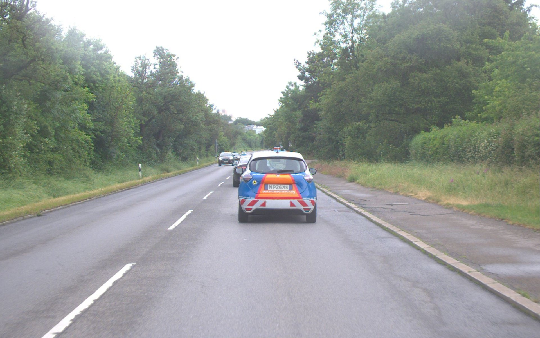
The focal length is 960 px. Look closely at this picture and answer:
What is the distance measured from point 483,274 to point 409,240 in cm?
509

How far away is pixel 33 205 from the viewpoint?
89.6 feet

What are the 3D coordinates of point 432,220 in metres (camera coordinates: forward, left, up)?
(19.97, -3.41, -1.14)

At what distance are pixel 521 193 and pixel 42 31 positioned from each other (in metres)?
18.0

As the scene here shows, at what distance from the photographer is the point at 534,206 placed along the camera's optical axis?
889 inches

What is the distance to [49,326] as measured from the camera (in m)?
8.57

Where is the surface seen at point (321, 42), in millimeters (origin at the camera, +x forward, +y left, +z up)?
(75904, -4220, 9634)

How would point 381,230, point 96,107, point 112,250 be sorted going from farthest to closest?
point 96,107
point 381,230
point 112,250

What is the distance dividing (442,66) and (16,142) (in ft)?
77.6

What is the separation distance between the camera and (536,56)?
1428 inches

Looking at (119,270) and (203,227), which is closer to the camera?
(119,270)

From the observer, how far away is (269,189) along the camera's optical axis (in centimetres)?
1990

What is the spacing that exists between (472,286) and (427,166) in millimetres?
32826

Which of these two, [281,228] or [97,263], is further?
[281,228]

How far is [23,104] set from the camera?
120 ft

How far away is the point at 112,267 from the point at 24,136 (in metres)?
25.2

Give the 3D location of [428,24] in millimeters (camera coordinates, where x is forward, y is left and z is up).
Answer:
(55109, -9178, 8021)

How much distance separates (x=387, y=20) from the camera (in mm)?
76893

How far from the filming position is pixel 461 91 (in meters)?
49.7

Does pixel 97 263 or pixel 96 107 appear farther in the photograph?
pixel 96 107

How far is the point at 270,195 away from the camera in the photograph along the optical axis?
19.8 m

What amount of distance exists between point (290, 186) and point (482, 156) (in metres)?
18.6

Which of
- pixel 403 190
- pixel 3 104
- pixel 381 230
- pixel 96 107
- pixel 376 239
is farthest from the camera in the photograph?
pixel 96 107
